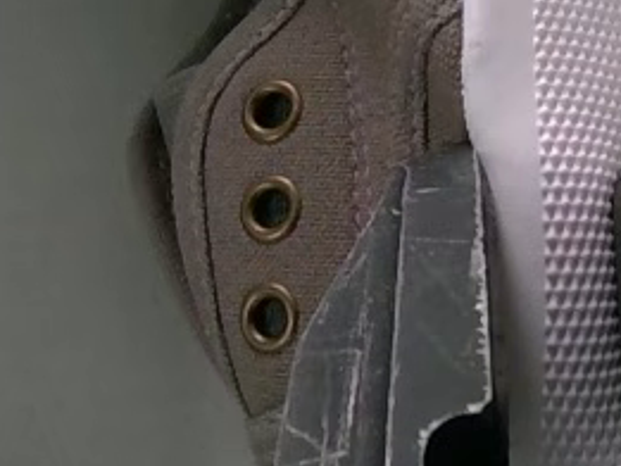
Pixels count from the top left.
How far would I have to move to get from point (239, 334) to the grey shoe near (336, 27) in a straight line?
Approx. 39 millimetres.
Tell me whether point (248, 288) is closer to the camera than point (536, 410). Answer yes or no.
No.
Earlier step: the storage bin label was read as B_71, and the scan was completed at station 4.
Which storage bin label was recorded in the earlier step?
Bin label B_71.
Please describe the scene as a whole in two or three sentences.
A brownish-grey fabric shoe with three brass-coloured eyelets and stitched seams is seen at close range against a plain grey-green surface. Worn, dark grey gripper jaws extend upward from the bottom edge of the view. Along the right side there is a smooth, pale band beside a pale surface with a raised, repeating texture.
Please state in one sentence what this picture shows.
The picture shows a close-up of a brownish-grey fabric shoe with metal eyelets, with scuffed dark grey gripper jaws in front of it.
